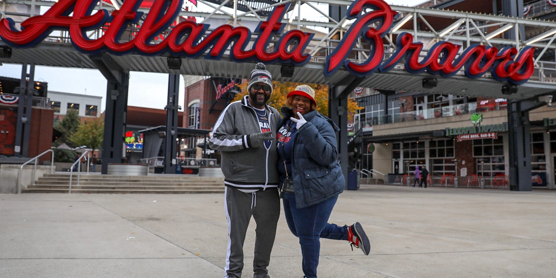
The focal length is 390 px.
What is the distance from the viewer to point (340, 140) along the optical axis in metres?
19.4

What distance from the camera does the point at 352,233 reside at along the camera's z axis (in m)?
3.41

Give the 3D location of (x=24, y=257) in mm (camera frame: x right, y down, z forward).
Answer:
(-2565, 1199, 3947)

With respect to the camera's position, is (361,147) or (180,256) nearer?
(180,256)

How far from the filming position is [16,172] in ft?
42.8

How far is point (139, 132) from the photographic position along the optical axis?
115ft

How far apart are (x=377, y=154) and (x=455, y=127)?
953 centimetres

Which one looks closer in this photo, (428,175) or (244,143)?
(244,143)

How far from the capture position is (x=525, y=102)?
73.3 ft

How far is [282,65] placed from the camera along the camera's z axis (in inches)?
649

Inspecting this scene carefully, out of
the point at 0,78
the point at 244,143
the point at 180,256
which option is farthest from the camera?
the point at 0,78

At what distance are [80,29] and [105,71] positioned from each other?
7.44ft

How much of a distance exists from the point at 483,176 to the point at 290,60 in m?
21.6

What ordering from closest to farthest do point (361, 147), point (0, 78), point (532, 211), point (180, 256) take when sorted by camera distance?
point (180, 256) → point (532, 211) → point (0, 78) → point (361, 147)

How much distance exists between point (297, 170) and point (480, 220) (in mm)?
6229

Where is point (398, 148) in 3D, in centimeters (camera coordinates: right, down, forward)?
(1162, 93, 3753)

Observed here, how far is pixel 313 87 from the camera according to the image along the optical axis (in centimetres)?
2986

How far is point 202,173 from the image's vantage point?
794 inches

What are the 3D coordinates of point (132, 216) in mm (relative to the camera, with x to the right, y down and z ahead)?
(-2860, 1515, 7684)

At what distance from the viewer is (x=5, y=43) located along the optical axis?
14.4 metres

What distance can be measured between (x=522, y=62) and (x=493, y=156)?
519 inches

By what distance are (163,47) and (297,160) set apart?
43.7ft

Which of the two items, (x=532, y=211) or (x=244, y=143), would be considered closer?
(x=244, y=143)
